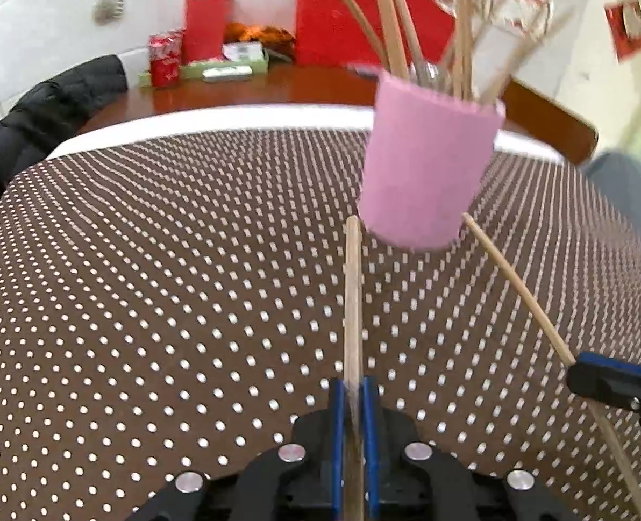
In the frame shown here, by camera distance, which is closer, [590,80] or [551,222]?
[551,222]

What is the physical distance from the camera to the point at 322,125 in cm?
37.2

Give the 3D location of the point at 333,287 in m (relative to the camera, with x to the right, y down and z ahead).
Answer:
(0.007, 0.015, 0.185)

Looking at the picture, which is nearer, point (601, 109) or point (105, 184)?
point (105, 184)

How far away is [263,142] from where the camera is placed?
322 mm

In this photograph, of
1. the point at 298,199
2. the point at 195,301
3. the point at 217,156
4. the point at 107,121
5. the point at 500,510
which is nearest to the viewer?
the point at 500,510

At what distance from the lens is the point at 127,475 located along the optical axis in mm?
100

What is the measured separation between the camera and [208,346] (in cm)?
15.1

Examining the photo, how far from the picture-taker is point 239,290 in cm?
17.8

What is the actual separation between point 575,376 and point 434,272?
0.110 m

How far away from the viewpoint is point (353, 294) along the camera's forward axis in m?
0.148

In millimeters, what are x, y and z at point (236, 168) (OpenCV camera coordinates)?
(-74, -82, 279)

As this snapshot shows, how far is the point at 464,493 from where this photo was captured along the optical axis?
0.052m

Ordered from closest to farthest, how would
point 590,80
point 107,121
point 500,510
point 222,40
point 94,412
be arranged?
point 500,510
point 94,412
point 107,121
point 222,40
point 590,80

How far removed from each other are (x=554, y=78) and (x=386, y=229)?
1.294 metres

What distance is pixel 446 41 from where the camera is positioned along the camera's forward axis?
0.656 meters

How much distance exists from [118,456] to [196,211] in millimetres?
171

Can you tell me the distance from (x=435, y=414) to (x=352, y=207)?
0.524 feet

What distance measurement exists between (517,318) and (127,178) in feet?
1.093

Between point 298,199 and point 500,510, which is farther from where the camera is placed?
point 298,199

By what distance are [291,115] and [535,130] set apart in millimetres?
666

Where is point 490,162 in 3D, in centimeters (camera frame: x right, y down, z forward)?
(20.1, -12.5, 35.1)

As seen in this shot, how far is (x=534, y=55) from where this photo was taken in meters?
0.835
